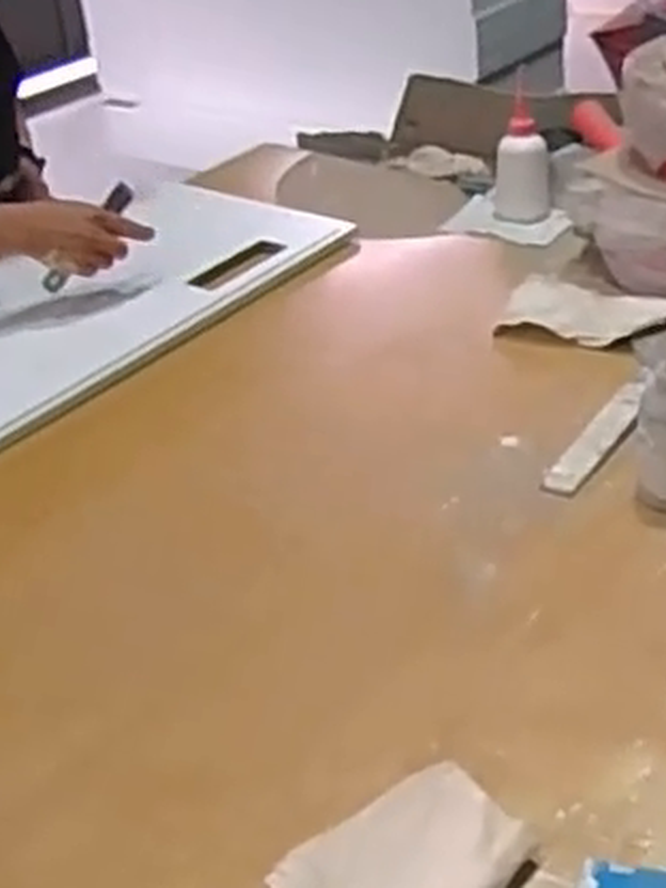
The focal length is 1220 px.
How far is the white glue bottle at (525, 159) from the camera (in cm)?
145.8
